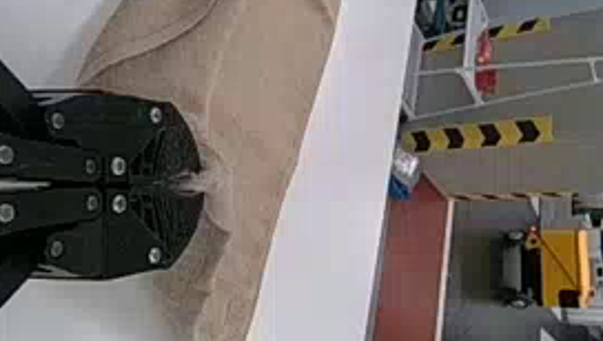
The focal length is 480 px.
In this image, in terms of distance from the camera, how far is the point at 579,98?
2.121m

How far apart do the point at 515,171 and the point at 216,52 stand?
99.78 inches

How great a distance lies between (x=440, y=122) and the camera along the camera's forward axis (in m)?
2.524

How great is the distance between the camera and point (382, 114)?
69.1cm

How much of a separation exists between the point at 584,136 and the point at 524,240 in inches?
102.47

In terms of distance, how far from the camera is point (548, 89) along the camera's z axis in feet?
6.978

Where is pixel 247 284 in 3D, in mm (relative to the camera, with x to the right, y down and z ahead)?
(-47, 102, 437)

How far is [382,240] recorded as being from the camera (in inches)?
96.87

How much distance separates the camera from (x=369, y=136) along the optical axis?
2.146 ft

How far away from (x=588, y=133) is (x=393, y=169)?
3.068ft

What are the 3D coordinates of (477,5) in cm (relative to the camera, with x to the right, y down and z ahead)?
(90.3, -84.7, 238.1)

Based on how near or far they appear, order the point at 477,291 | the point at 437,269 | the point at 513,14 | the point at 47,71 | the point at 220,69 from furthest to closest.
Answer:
1. the point at 477,291
2. the point at 437,269
3. the point at 513,14
4. the point at 220,69
5. the point at 47,71

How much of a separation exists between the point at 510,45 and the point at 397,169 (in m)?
0.937

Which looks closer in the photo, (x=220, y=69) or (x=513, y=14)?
(x=220, y=69)

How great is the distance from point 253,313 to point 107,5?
0.274 meters

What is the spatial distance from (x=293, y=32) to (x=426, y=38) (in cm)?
253.4

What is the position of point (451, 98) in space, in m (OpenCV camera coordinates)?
(0.811, -0.390, 2.530)

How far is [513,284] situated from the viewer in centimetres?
475.2

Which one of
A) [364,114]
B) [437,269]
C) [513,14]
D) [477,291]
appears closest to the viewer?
[364,114]

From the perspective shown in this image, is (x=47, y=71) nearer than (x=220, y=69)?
Yes

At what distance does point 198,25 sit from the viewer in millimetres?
408

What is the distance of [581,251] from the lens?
408.8 cm

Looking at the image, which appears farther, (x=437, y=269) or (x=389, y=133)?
(x=437, y=269)
